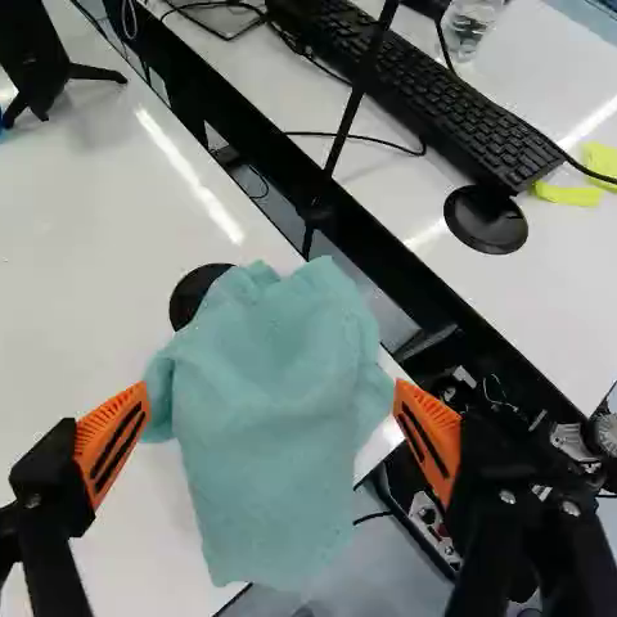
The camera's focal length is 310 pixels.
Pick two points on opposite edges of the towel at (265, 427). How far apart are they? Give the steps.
Real span: about 22.4 cm
Endpoints: (260, 584), (272, 269)
Span in the image = sqrt((272 - 260)^2 + (584 - 269)^2) = 315 px
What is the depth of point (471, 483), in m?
0.111
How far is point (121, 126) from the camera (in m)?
0.360
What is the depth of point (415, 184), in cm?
34.0
